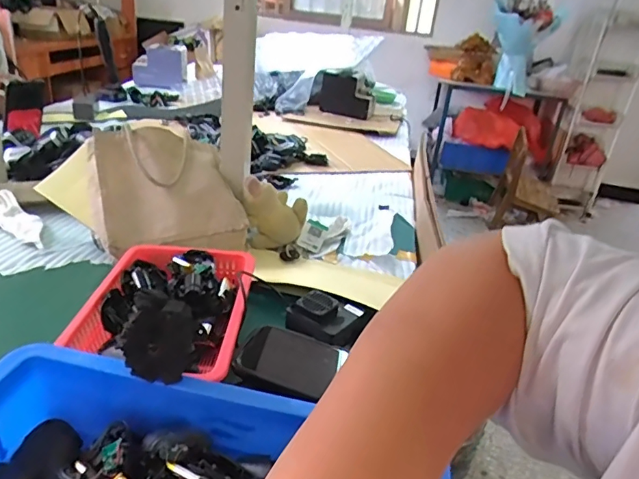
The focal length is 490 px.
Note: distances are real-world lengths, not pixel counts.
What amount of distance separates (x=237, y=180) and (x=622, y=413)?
64.2cm

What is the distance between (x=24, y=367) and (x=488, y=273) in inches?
15.23

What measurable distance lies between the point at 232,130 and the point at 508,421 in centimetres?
60.0

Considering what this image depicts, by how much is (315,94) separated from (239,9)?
1.15 metres

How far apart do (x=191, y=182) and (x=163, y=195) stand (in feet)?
0.16

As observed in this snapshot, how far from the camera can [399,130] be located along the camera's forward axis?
1.70 meters

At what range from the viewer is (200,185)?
748mm

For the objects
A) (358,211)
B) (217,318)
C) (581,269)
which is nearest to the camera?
(581,269)

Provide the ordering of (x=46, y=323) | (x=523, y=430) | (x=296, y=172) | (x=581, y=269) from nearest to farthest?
(x=581, y=269), (x=523, y=430), (x=46, y=323), (x=296, y=172)

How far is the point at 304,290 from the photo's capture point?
66.3 centimetres

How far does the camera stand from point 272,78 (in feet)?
5.92

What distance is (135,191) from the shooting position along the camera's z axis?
0.71 m

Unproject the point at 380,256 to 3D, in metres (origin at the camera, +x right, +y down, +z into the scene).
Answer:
(0.101, 0.028, 0.820)

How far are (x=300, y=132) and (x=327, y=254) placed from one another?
796 millimetres

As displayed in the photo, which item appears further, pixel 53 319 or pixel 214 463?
pixel 53 319

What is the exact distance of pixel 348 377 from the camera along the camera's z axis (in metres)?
0.24

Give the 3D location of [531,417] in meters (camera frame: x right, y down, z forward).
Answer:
(0.119, 0.100, 0.276)

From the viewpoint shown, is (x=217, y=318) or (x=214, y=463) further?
(x=217, y=318)

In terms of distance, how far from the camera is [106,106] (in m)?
1.54

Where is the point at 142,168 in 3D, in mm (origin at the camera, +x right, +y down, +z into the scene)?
(-257, -103, 716)

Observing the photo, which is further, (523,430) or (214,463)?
(214,463)

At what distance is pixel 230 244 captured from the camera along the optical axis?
0.73 metres

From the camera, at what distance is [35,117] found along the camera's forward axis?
3.547 ft
